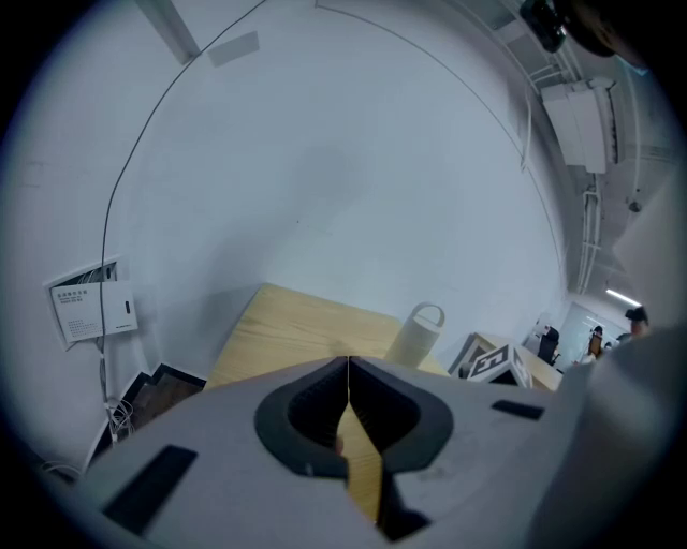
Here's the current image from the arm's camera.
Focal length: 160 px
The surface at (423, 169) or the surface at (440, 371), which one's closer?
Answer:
surface at (440, 371)
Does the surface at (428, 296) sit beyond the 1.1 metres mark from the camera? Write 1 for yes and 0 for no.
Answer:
0
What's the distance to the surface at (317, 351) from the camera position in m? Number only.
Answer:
0.335
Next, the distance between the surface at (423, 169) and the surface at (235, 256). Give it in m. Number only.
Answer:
0.791
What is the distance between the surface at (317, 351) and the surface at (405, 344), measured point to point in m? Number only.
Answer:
0.196
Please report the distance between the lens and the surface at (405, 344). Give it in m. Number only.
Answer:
0.230
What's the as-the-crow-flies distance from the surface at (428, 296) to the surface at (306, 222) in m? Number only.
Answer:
0.658
